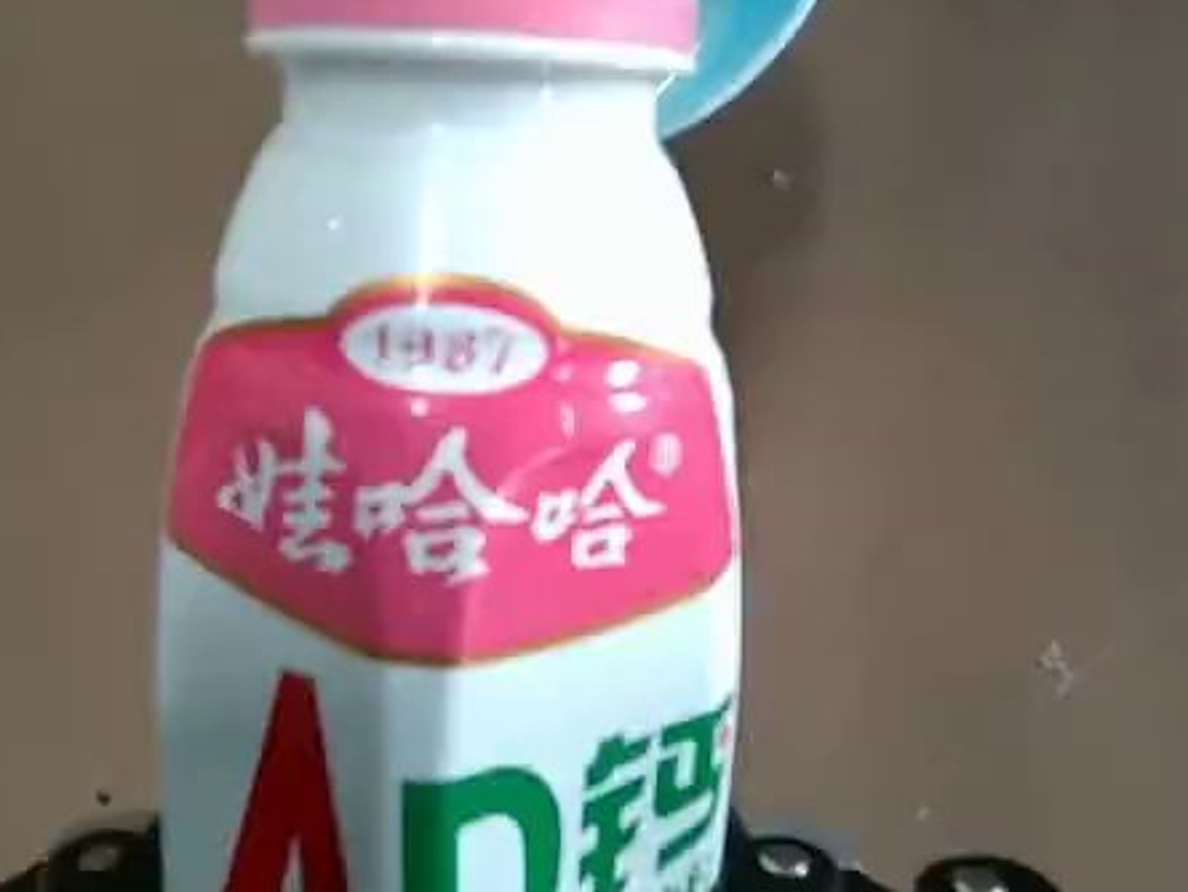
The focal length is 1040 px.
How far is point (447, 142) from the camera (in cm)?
8.0
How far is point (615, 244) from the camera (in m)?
0.08
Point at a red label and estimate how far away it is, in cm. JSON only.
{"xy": [449, 479], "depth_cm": 7.4}
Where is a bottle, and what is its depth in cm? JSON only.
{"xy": [449, 548], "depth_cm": 7.5}
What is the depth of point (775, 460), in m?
0.22
